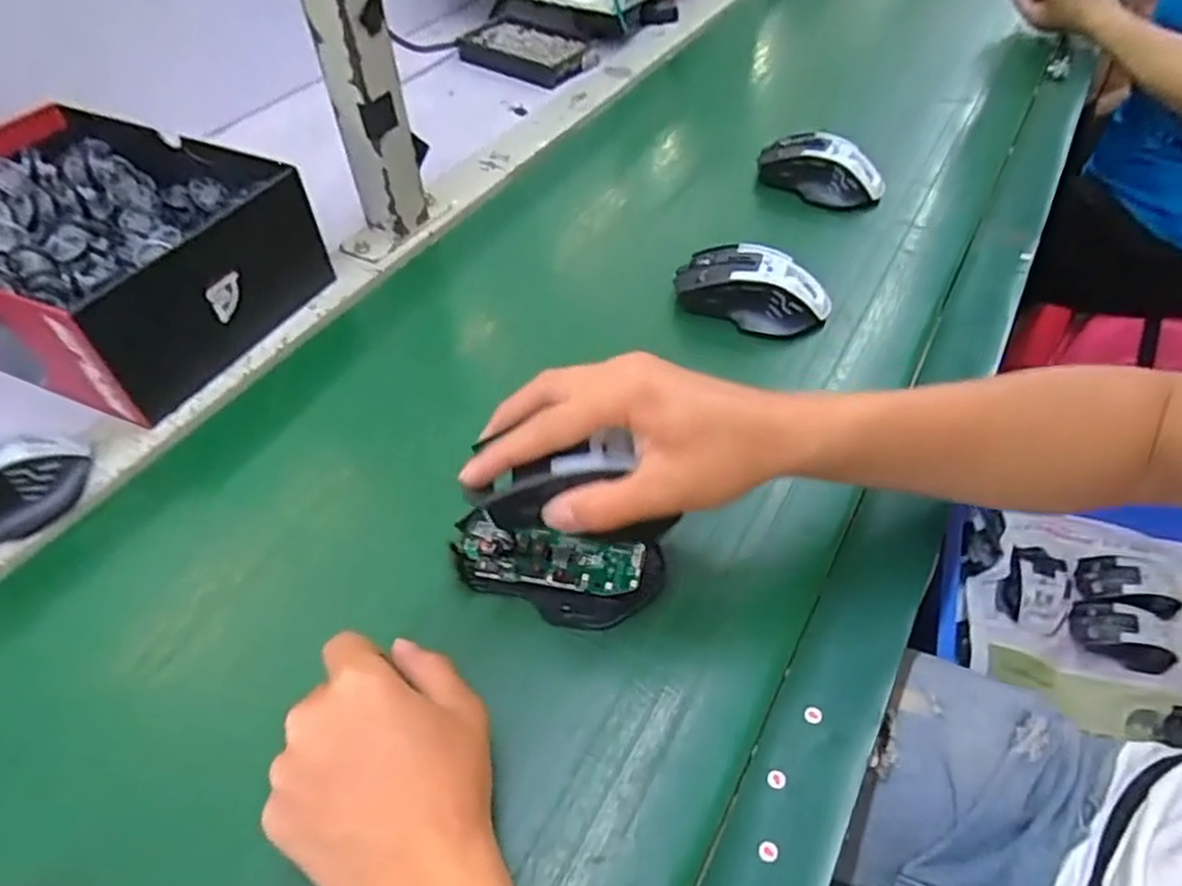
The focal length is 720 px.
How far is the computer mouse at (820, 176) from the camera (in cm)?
66.3
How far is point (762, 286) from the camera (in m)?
0.529
